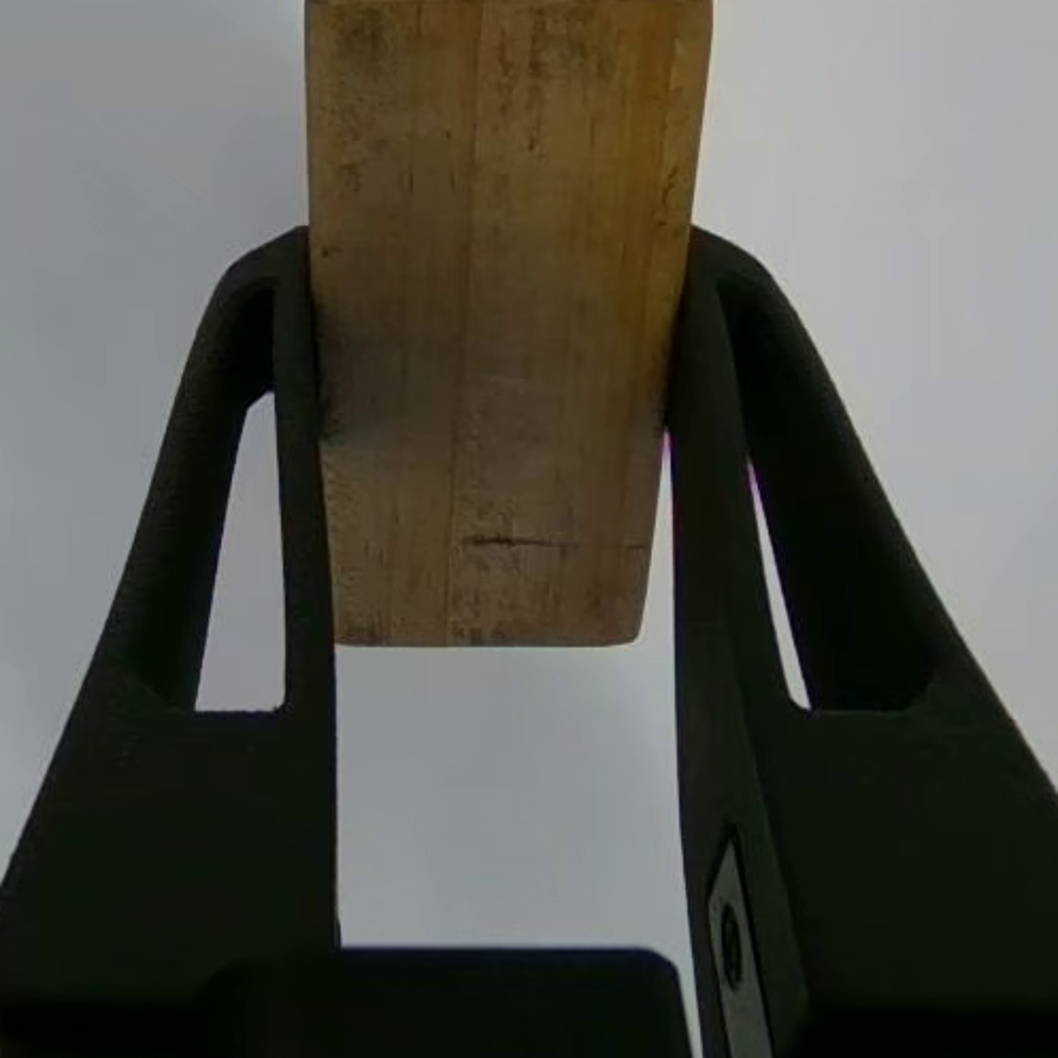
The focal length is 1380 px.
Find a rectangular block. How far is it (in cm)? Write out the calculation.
Position in the image: (501, 58)
Edge pixels: (313, 296), (675, 296)
Size in pixels = 675 - 313 = 362 px
Actual size ~ 3.3 cm
Depth = focal length * actual size / size in pixels = 1380 * 3.3 / 362 = 12.6 cm
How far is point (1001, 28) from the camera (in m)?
0.279
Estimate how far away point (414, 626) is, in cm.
14.4
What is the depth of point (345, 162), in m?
0.122
